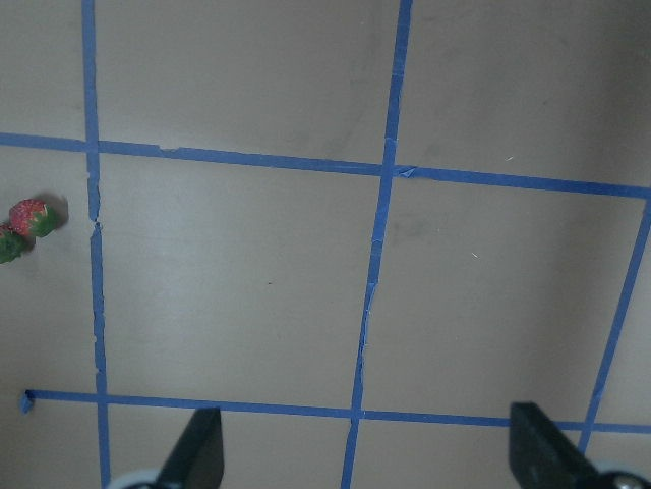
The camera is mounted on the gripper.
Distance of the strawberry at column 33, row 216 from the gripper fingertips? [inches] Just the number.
13.1
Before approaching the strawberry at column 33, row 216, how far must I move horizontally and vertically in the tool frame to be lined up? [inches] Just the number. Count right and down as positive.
[-9.7, -2.3]
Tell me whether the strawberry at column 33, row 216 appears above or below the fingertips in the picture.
above
